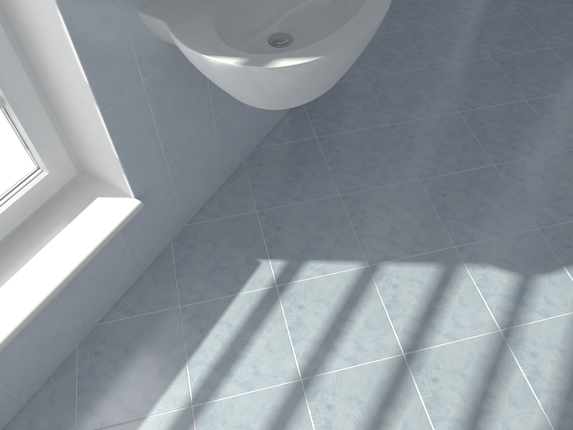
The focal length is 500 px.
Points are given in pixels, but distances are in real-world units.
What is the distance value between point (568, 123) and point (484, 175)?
1.75 feet

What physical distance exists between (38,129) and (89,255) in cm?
37

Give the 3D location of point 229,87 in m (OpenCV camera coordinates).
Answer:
(-0.14, -0.31, 1.21)

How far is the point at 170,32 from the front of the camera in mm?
1163

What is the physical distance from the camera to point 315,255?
1.78m

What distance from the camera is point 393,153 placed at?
2.09 m

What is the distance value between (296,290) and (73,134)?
2.81 ft

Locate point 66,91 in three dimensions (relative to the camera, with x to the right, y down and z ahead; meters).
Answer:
(-0.56, -0.31, 1.26)

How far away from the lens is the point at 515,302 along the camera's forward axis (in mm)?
1664

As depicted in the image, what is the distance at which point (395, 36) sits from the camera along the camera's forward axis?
2595 millimetres

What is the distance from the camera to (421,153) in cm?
209

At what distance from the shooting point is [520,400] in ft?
4.83

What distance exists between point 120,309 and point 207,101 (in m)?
0.75

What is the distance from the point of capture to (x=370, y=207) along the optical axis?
1.91 meters

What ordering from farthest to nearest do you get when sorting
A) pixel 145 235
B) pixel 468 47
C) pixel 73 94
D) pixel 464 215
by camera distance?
pixel 468 47, pixel 464 215, pixel 145 235, pixel 73 94

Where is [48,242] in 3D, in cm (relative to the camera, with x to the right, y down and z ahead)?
(-68, 8, 142)

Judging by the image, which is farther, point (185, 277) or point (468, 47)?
point (468, 47)

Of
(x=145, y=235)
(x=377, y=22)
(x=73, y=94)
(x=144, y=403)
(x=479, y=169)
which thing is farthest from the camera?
(x=479, y=169)

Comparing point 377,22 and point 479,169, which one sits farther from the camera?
point 479,169

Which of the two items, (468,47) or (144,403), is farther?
(468,47)

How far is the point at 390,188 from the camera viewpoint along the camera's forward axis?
1968 millimetres

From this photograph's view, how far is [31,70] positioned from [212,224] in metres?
0.81

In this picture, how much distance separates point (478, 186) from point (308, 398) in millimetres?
1079
